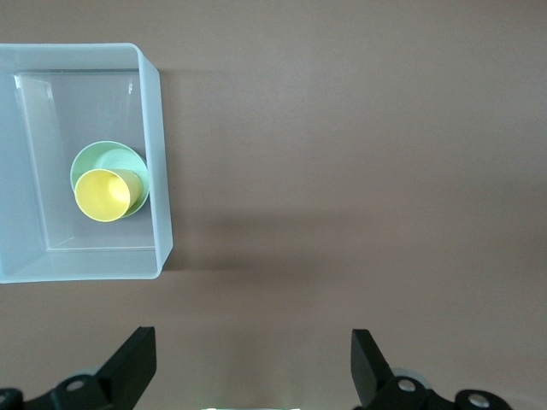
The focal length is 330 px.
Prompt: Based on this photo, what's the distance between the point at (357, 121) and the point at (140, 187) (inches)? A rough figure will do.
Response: 15

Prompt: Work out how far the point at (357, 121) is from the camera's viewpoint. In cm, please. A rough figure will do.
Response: 54

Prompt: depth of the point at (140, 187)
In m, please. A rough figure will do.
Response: 0.54

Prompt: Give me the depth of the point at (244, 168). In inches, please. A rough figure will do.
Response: 22

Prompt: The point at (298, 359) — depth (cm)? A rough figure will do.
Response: 65

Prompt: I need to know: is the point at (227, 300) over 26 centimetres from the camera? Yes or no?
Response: Yes.

